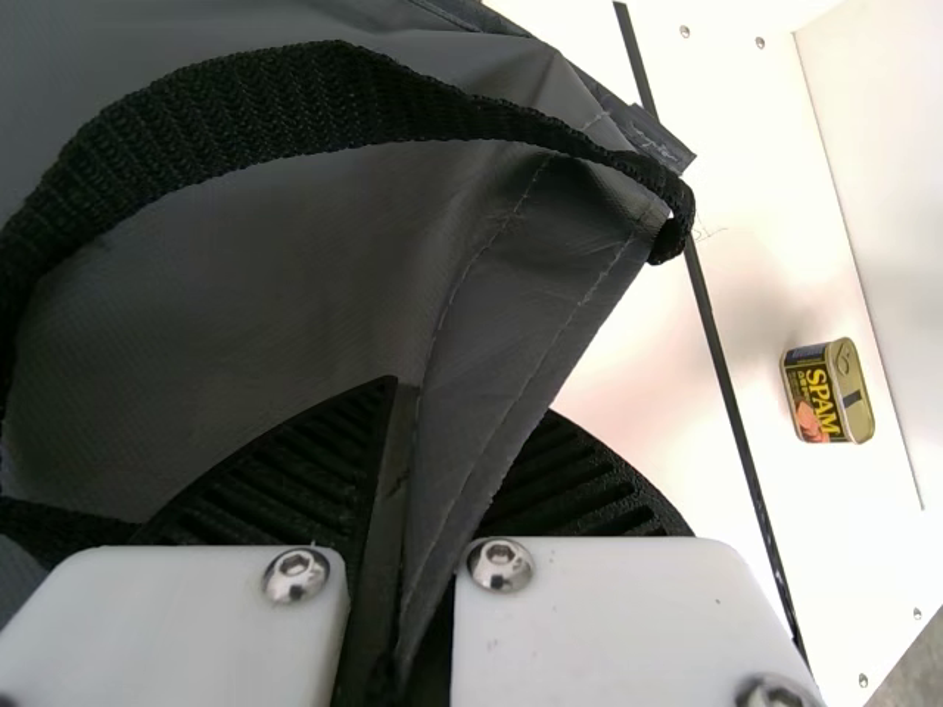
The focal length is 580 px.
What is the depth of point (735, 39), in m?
0.60
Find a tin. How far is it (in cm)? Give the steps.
Pixel: (830, 404)
Edges: (816, 344), (838, 440)
Apparent size = √((838 − 816)² + (440 − 344)²) = 98 px
True size ≈ 9.1 cm
Distance = focal length × true size / apparent size = 580 × 9.1 / 98 = 53.9 cm
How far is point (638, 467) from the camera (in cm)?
43.9
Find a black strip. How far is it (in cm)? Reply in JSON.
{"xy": [629, 40], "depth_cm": 51.0}
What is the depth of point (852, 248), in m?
0.67
